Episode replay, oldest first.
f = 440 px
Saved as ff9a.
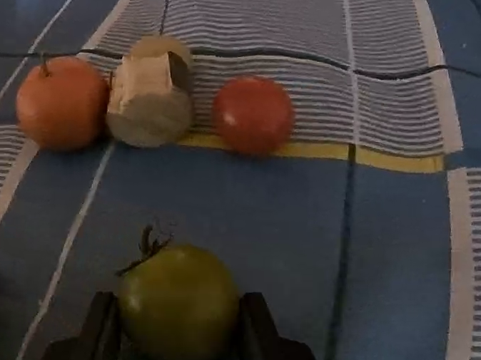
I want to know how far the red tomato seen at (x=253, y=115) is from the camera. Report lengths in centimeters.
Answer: 14.9
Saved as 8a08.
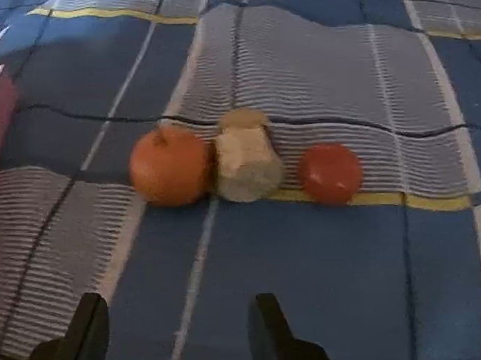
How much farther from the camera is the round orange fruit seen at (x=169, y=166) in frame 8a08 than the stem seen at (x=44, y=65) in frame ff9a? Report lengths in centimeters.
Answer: 3.4
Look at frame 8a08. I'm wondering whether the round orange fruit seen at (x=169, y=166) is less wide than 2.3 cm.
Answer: No.
